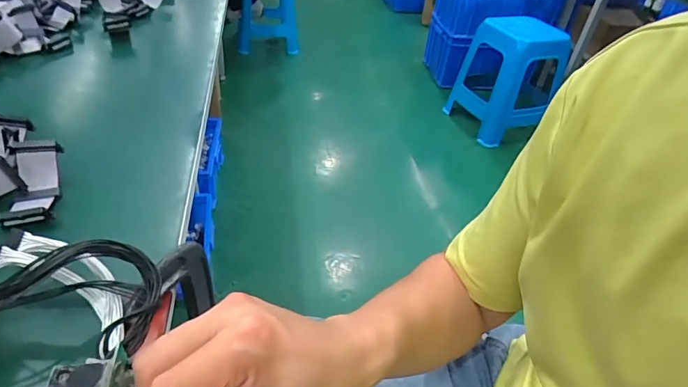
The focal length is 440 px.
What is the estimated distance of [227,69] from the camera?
2.339 m

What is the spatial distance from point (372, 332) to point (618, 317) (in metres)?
0.141

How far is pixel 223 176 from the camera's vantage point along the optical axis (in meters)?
1.683

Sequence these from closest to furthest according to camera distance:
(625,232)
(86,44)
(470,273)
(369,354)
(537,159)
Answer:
(625,232) < (369,354) < (537,159) < (470,273) < (86,44)

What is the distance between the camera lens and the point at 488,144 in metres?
1.986

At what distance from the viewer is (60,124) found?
51.0 centimetres

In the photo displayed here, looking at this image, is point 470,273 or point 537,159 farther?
point 470,273

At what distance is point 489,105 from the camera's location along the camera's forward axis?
1893mm

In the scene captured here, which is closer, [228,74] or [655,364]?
[655,364]

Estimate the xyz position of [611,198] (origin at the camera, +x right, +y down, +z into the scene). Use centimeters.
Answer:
(15.1, 0.3, 25.2)

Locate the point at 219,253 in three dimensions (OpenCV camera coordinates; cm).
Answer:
(-38.3, 18.4, 134.8)

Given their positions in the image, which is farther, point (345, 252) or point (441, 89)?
point (441, 89)

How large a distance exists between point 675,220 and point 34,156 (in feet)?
1.698

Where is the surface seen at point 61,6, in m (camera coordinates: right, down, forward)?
(-0.488, -0.323, 0.754)

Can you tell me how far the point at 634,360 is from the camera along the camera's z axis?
23.7 cm

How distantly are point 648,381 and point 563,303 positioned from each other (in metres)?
0.064

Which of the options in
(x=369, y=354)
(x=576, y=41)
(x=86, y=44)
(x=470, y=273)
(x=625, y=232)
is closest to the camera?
(x=625, y=232)

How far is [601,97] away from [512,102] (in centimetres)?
176.1

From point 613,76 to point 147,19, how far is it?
831 millimetres

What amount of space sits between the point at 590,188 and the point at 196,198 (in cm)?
127.5

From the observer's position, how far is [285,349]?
0.226m

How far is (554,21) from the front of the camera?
212.9 cm

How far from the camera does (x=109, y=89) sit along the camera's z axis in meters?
0.608
